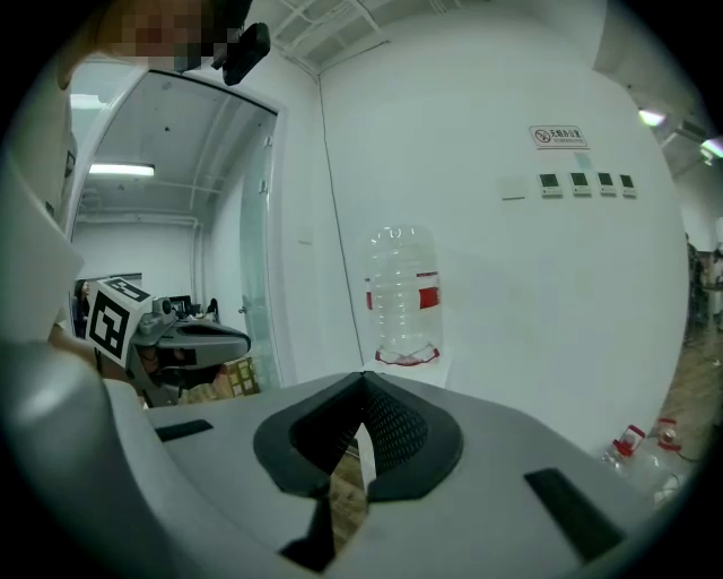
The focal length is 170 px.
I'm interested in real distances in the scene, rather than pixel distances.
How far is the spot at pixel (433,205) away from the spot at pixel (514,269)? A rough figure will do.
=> 16 inches
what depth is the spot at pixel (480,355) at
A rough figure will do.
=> 22 inches
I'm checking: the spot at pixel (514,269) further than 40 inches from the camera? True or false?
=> False
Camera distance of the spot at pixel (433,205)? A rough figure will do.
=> 25 inches
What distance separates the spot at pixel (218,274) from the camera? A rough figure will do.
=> 101 inches
